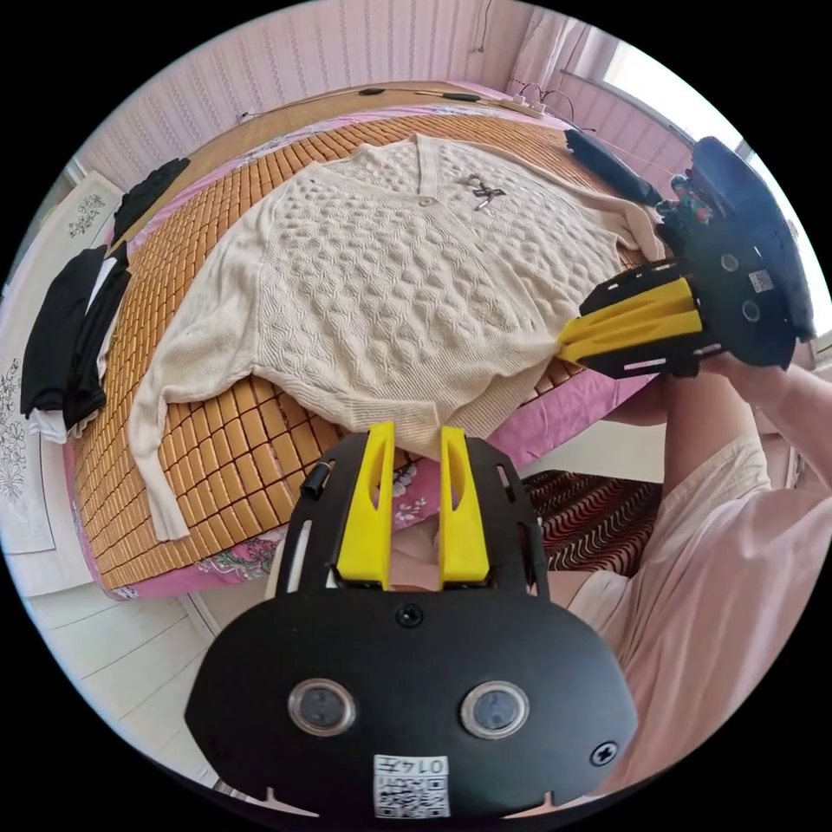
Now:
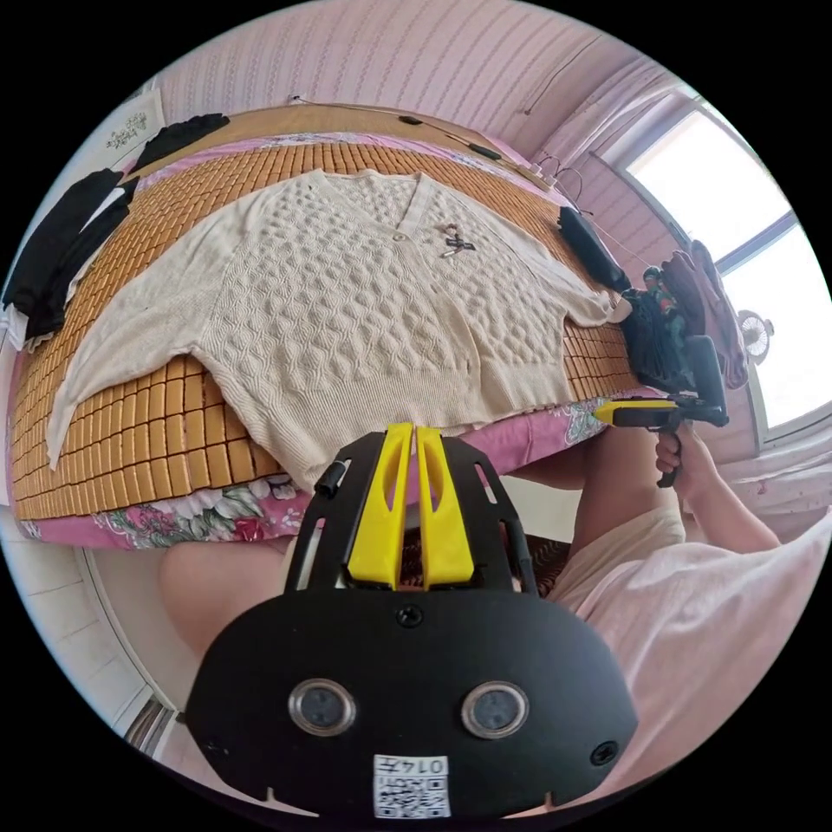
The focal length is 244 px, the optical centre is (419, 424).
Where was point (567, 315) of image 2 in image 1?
[617, 241]
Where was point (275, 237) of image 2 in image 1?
[297, 238]
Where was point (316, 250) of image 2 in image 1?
[345, 237]
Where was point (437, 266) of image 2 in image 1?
[476, 220]
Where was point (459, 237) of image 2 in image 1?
[485, 186]
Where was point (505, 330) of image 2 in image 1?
[567, 271]
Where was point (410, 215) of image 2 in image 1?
[425, 177]
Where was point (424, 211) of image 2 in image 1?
[437, 169]
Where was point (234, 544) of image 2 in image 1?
hidden
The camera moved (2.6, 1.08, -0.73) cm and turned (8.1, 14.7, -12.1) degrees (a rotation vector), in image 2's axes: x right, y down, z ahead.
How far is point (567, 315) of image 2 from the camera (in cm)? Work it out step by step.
Same point in image 1: (617, 241)
Lens distortion: too large to triangulate
Depth ≈ 37.5 cm
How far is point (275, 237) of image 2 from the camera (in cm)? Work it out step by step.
Same point in image 1: (297, 238)
Lens distortion: too large to triangulate
Depth ≈ 22.9 cm
